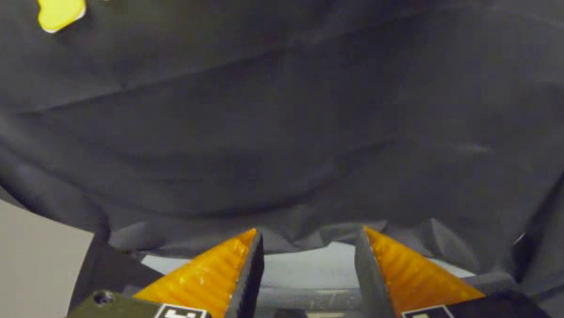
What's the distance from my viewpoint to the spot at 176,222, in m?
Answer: 1.066 meters.
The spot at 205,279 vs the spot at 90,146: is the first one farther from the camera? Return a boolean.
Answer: False
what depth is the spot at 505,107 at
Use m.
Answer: 0.459 meters.
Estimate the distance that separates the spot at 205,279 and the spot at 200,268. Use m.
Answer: 0.008 meters.
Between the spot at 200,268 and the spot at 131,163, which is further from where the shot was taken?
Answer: The spot at 131,163.
